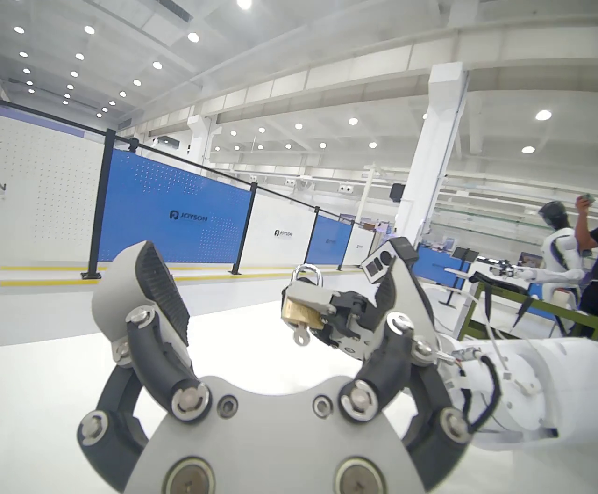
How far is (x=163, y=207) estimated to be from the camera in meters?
1.958

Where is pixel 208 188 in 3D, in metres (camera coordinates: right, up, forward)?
(-0.750, 0.613, 2.222)

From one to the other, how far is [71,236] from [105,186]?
1.449ft

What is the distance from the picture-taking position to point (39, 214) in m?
1.419

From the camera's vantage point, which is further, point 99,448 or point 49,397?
point 49,397

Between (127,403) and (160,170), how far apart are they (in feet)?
7.059

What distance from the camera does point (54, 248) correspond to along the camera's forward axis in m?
1.527

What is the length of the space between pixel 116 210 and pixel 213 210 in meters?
0.852

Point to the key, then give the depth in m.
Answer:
(302,335), 0.241 m

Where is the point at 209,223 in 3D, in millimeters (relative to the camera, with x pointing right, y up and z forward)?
(-776, 270, 2338)

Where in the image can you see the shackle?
[310, 277]

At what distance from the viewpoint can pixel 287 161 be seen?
870.5 centimetres

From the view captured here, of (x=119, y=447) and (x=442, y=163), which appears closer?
(x=119, y=447)

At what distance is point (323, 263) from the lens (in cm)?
416.5

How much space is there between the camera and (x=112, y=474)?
6.2 centimetres

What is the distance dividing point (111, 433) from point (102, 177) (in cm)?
206.0

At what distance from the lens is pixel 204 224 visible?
2310mm

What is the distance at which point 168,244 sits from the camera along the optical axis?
2.092 meters

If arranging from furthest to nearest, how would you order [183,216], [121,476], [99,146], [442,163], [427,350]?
[442,163]
[183,216]
[99,146]
[427,350]
[121,476]
